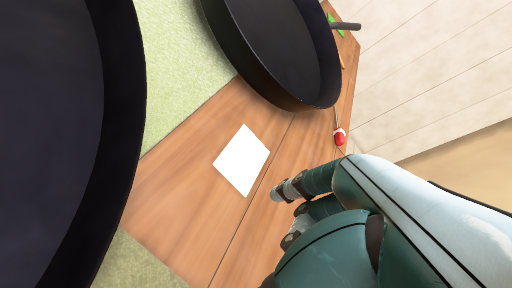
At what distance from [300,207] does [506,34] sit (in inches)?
102.07

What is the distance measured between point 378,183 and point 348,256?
1.08 inches

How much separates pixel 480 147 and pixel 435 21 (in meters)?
1.12

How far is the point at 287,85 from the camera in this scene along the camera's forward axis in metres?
0.52

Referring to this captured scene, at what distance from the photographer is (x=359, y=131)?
104.92 inches

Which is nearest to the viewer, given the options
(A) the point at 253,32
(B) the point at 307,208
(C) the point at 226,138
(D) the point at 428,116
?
(B) the point at 307,208

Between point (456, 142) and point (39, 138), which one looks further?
point (456, 142)

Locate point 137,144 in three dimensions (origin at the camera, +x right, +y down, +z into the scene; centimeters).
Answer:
(-8.6, 0.0, 19.1)

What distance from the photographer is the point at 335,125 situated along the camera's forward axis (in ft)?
2.01

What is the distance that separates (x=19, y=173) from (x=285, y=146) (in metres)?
0.34

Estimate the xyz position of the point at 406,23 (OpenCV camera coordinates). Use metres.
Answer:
(1.171, -0.937, 2.034)

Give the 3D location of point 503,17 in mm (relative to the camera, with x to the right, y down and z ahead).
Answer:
(1726, -882, 1824)

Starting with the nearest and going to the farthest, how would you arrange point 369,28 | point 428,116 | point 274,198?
point 274,198
point 369,28
point 428,116

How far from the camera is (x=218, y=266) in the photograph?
26.3cm

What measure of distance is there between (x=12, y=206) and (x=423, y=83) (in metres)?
2.65

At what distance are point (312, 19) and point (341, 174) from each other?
67.2cm

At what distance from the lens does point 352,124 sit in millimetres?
2649

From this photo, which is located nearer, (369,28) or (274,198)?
(274,198)

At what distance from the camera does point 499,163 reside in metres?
1.98

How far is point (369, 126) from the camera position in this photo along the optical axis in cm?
259.9

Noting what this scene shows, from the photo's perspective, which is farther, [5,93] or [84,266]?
[5,93]

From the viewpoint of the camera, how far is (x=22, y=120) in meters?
0.18

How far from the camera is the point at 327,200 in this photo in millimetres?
137
